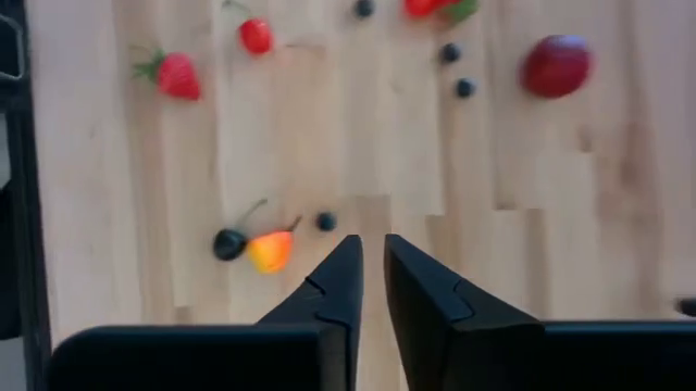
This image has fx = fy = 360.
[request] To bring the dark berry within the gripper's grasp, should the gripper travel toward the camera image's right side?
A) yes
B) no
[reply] B
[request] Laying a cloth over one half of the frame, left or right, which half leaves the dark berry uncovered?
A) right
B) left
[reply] A
